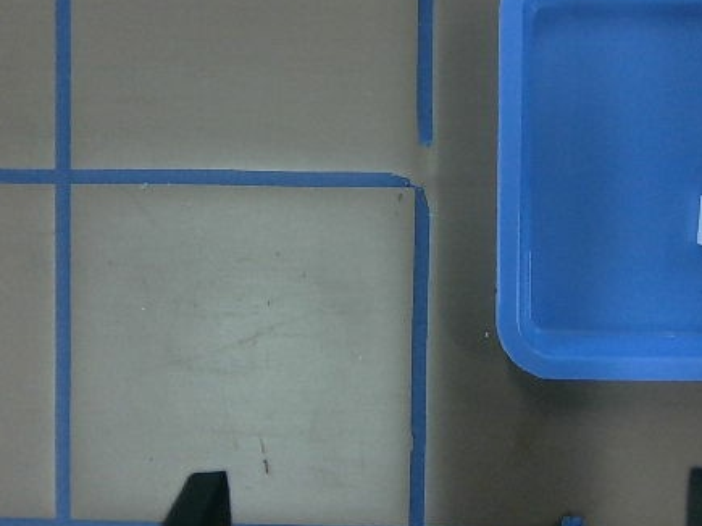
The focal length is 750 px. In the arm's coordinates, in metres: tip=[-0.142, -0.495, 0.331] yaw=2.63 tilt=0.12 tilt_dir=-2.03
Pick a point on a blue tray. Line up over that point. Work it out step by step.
Blue tray: pixel (670, 76)
Going straight down, the gripper lands at: (431, 295)
Gap right in the image: about 0.159 m
Gap up in the image: about 0.143 m
Image right, in the arm's axes = (cos(yaw), sin(yaw)) = (cos(2.63), sin(2.63)) = (-0.872, 0.490)
Image up, in the arm's axes = (-sin(yaw), cos(yaw)) = (-0.490, -0.872)
Move = gap right * image right + gap up * image up = 0.159 * (-0.872, 0.490) + 0.143 * (-0.490, -0.872) = (-0.209, -0.047) m
New position = tip + move = (-0.142, -0.495) + (-0.209, -0.047) = (-0.351, -0.542) m
Length of the move = sqrt((-0.209)^2 + (-0.047)^2) = 0.214 m
Lined up to begin with (within 0.02 m)? 0.214 >= 0.02, so no
